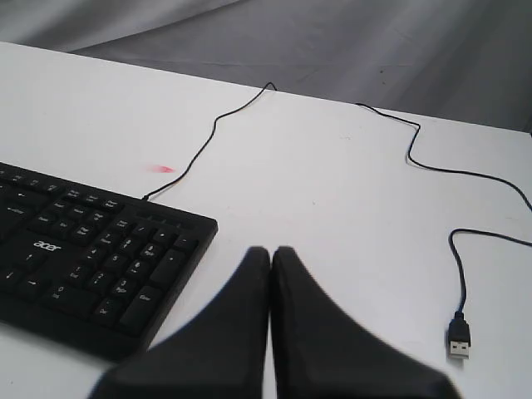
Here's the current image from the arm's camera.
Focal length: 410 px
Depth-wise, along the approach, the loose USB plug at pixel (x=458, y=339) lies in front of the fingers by 14.7 centimetres.
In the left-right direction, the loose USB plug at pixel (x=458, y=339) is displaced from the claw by 14.5 centimetres to the right.
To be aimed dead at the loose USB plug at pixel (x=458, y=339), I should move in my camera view down.
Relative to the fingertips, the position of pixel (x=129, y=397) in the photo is lower.
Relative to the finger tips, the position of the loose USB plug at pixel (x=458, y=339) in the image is lower.
